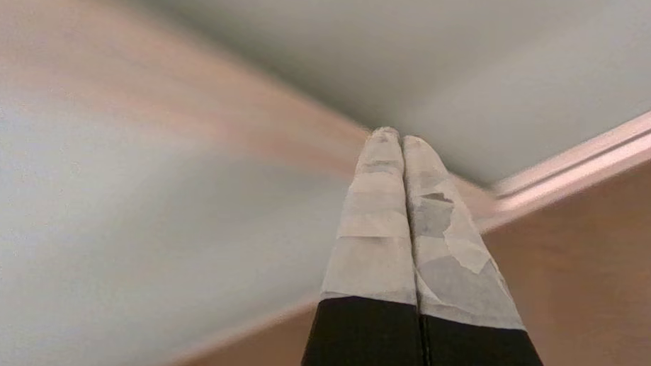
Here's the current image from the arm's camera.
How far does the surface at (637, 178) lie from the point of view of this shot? It's about 671mm away.
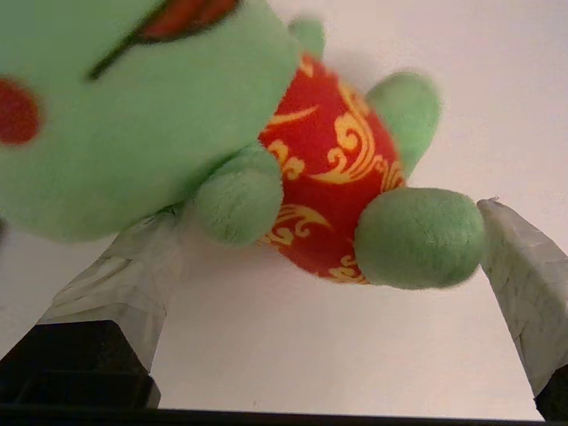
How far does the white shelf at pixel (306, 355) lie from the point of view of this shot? It's about 177mm away.
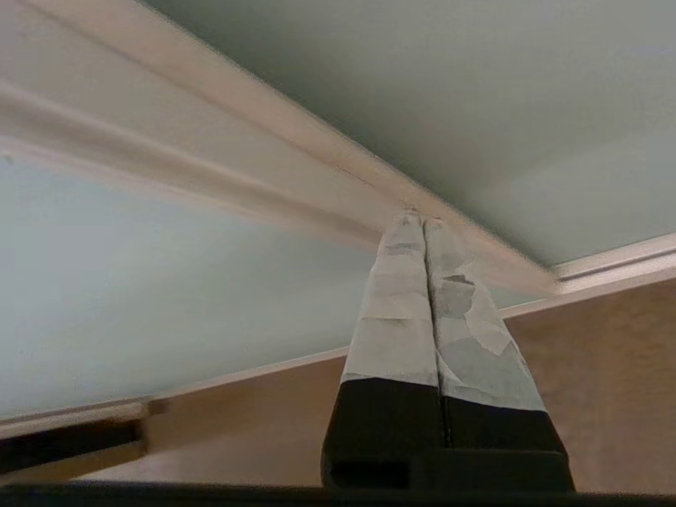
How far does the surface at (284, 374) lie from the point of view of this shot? It's about 951mm away.
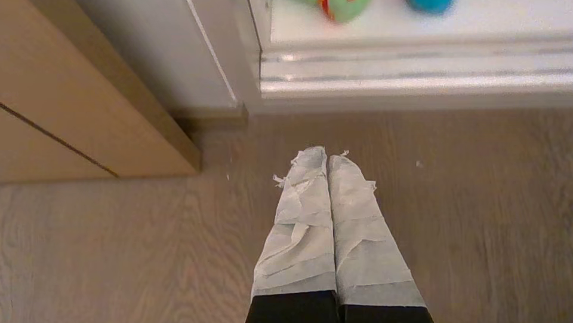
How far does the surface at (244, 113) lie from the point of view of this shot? It's about 750mm away.
